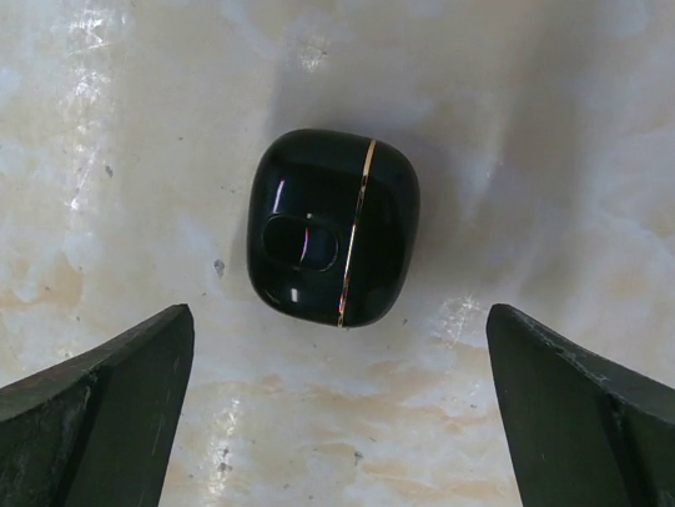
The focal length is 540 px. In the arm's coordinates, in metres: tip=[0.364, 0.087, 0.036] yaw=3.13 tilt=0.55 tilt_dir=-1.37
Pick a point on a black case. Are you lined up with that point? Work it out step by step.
Black case: pixel (333, 229)
Going straight down, the gripper lands at: (340, 315)
Offset right in the picture ≈ 0.000 m
Offset up in the picture ≈ 0.027 m
Picture right, in the arm's axes = (cos(yaw), sin(yaw)) = (cos(3.13), sin(3.13)) = (-1.000, 0.012)
Picture up, in the arm's axes = (-sin(yaw), cos(yaw)) = (-0.012, -1.000)
Move = offset right × picture right + offset up × picture up = 0.000 × (-1.000, 0.012) + 0.027 × (-0.012, -1.000) = (0.000, -0.027) m
Goal = tip + move = (0.364, 0.087) + (0.000, -0.027) = (0.364, 0.060) m
Length of the move = √(0.000² + (-0.027)²) = 0.027 m
Lined up (within 0.02 m)? 0.027 ≥ 0.02, so no
